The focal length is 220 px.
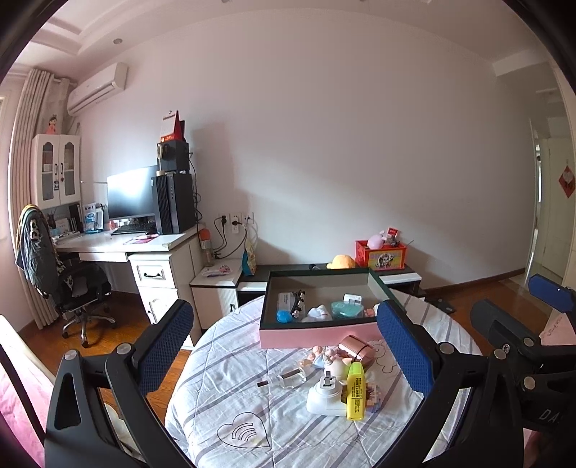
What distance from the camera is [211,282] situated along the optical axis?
4.181 feet

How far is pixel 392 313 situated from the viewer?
92 millimetres

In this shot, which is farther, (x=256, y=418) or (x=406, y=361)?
(x=256, y=418)

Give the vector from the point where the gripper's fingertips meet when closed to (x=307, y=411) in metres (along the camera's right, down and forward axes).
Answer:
(0.034, 0.205, 0.104)

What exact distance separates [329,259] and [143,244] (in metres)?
1.245

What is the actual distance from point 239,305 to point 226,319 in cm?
88.8

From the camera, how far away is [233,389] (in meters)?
0.276

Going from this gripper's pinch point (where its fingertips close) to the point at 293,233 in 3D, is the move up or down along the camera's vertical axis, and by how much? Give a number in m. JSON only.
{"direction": "up", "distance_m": 0.061}

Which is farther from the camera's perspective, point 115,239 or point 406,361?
point 115,239

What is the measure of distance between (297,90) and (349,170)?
27.36 inches

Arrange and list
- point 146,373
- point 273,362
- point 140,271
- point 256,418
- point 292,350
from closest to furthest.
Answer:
point 146,373
point 256,418
point 273,362
point 292,350
point 140,271

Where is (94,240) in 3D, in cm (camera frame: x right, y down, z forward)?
(-143.5, 2.3, 123.6)

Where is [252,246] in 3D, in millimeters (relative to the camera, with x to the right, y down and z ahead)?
(-215, 62, 1559)

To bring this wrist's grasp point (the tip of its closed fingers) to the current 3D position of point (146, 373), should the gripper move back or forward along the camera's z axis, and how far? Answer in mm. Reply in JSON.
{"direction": "back", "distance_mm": 72}

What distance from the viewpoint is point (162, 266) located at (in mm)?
1058

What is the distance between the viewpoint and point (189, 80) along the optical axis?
51.45 inches

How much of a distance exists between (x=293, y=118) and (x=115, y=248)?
4.753ft

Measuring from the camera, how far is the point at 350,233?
1.559 metres

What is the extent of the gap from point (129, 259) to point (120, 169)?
978mm

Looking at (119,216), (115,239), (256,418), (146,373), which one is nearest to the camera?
(146,373)

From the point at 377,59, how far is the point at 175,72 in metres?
1.652

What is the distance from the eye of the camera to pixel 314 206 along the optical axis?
4.997 feet

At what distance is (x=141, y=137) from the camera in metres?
1.412

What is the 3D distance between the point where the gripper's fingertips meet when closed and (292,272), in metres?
0.464

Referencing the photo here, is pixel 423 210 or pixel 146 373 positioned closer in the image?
pixel 146 373

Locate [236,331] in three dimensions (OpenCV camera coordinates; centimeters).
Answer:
(-9.6, 19.4, 42.3)

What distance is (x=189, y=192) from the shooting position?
1.374m
